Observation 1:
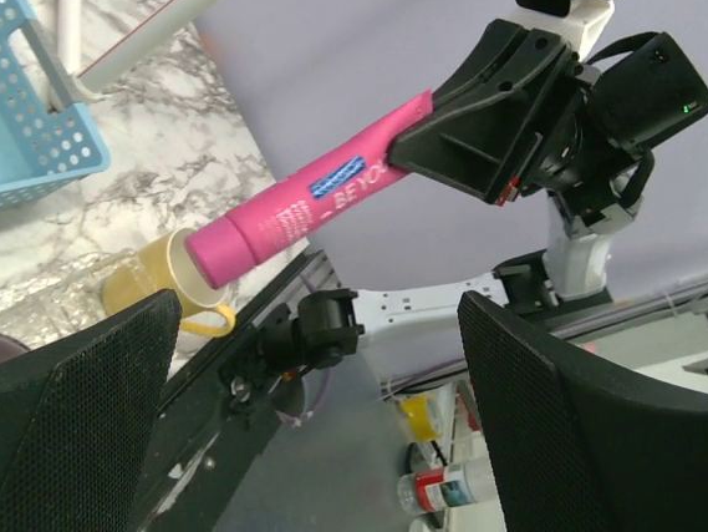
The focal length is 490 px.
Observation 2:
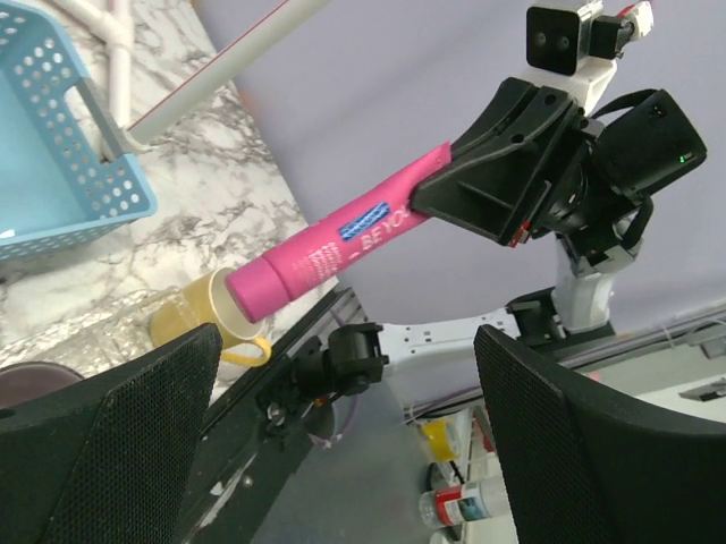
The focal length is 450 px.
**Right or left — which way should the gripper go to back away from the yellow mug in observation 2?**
right

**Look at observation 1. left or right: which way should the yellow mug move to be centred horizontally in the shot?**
right

